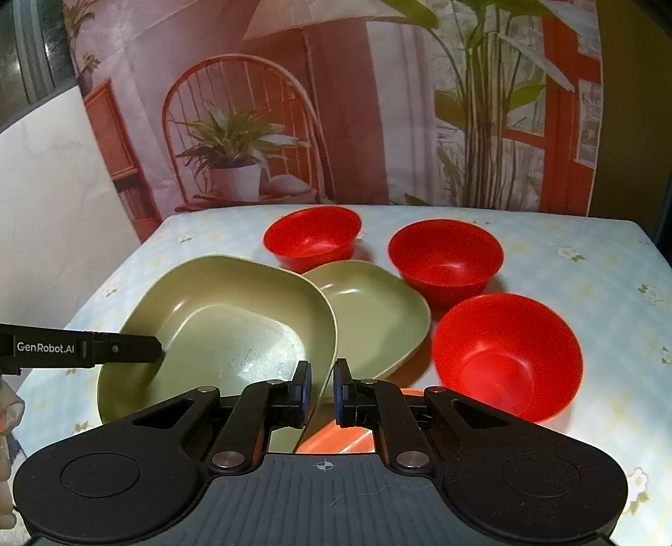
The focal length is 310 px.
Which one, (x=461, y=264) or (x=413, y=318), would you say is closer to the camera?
(x=413, y=318)

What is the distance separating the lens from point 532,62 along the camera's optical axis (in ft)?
0.977

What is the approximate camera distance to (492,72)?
33.9 cm

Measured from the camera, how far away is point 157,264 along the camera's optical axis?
48.9 cm

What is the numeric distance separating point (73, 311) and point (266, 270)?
1203mm

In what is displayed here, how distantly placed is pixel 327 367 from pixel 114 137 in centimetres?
93.9

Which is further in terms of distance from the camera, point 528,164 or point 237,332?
point 528,164

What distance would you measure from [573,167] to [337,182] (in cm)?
45.4

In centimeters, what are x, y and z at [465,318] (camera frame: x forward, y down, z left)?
(23.4, 2.0, -11.5)

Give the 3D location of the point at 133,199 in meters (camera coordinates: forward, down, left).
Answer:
(0.826, -0.295, 0.593)

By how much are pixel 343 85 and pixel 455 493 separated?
0.563m

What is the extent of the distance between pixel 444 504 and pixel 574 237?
479 millimetres

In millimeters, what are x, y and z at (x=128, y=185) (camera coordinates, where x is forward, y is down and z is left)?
(789, -334, 596)

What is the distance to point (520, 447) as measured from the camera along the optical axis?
53 mm

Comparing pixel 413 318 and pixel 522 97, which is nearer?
pixel 413 318

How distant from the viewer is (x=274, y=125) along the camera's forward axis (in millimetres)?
543

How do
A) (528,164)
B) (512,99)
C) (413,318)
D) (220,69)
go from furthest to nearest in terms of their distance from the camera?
(220,69), (528,164), (512,99), (413,318)

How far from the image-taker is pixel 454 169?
0.484m

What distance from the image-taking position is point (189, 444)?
0.062 m

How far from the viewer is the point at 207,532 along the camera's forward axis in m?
0.036

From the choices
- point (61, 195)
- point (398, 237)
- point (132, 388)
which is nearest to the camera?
point (132, 388)

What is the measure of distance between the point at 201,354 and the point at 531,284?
0.335 metres

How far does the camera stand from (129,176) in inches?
30.15
